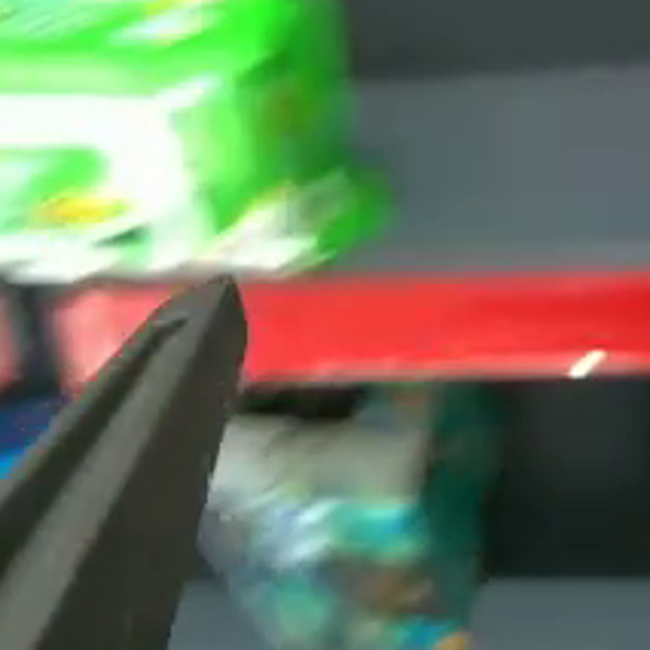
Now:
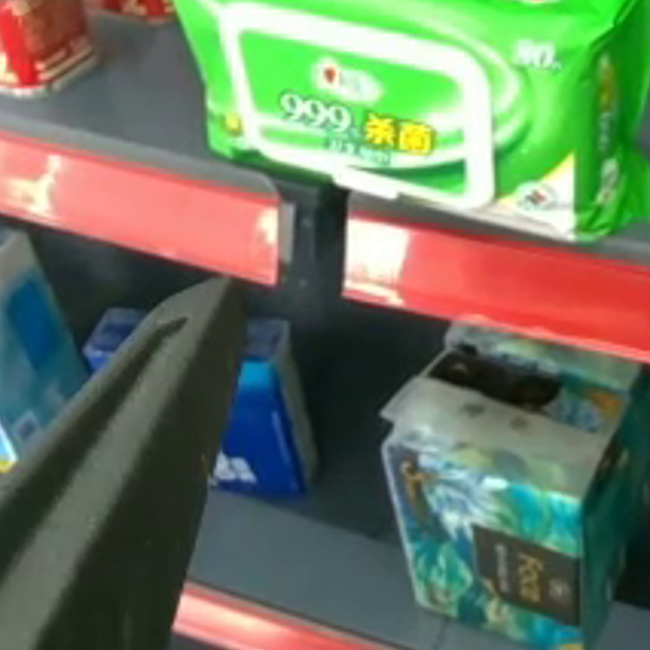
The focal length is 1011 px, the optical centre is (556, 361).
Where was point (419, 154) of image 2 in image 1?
[97, 227]
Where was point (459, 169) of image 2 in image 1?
[140, 235]
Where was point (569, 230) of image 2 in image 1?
[286, 263]
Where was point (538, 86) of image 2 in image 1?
[204, 128]
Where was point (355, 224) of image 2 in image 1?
[58, 313]
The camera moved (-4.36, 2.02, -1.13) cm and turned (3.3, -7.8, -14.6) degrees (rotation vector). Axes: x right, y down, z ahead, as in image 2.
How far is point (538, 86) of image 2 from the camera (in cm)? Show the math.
Match in image 1: (204, 128)
Lens distortion: small
Without the rotation = (204, 128) rotated by (-3.3, 7.8, 14.6) degrees = (413, 134)
Parallax in x = 413 - 538 = -125 px
Pixels from centre = 413 - 556 = -143 px
Depth = (focal length * move right - pixels from centre * move ahead) / parallax = (1011 * (-4.36) - (-143) * (-1.13)) / (-125) = (-4407.96 - 161.59) / (-125) = -4569.55 / (-125) = 36.6 cm
